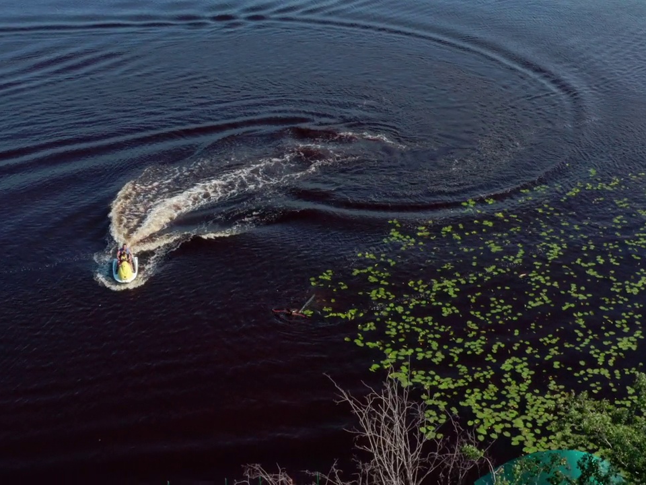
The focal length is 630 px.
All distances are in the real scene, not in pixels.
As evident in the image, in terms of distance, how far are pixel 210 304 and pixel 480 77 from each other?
34708mm

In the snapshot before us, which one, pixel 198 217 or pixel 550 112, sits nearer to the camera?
pixel 198 217

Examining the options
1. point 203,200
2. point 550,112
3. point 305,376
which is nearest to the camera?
point 305,376

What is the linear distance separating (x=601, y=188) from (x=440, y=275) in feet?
46.4

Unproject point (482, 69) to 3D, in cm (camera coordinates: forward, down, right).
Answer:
(5667, -1553, 1437)

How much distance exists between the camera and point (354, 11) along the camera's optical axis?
69.3 m

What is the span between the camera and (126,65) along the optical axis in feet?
195

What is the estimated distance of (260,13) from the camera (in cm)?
6994

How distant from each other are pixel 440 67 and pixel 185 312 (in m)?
36.3

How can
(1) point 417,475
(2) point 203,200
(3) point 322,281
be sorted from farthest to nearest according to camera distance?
(2) point 203,200 > (3) point 322,281 > (1) point 417,475

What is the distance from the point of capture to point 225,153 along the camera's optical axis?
45837mm

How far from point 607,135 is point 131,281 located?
35522 mm

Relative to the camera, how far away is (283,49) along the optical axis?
62060mm

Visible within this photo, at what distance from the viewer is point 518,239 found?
3679cm

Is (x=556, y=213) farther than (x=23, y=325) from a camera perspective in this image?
Yes

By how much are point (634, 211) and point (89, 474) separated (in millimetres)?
33439

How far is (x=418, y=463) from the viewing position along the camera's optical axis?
22.4 metres

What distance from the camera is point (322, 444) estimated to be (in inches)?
1025

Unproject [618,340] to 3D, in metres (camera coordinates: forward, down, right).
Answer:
(29.94, 4.63, 13.99)

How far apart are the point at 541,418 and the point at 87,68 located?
167 ft

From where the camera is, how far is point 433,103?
51719 mm

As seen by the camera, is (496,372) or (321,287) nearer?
(496,372)

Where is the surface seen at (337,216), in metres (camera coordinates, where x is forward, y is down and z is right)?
(39.18, -1.62, 0.90)
